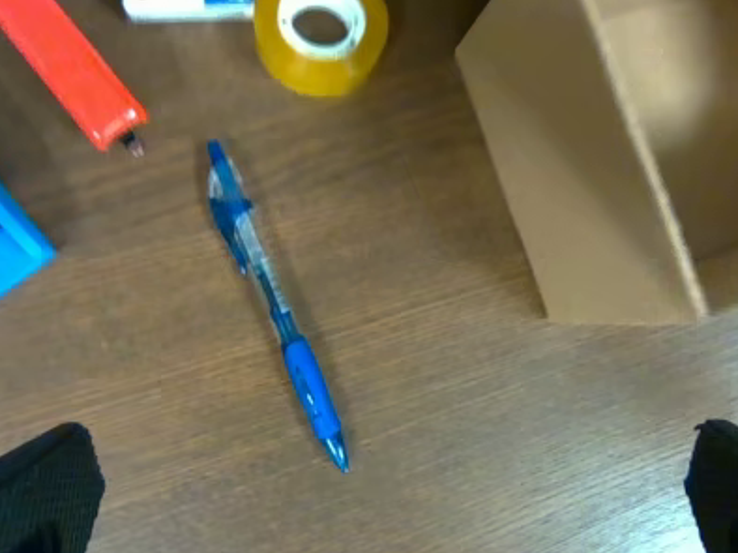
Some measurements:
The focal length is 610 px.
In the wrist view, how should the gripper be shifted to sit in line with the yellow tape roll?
left by 3.5 cm, up by 2.4 cm
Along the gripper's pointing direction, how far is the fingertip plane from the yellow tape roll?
~18.7 cm
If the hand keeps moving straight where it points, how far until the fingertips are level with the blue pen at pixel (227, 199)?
~15.8 cm
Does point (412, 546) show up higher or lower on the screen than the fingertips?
lower
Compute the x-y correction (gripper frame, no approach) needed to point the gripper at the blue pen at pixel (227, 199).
left by 7.0 cm, down by 2.3 cm
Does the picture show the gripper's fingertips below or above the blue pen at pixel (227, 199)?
below
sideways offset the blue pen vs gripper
left by 7.0 cm
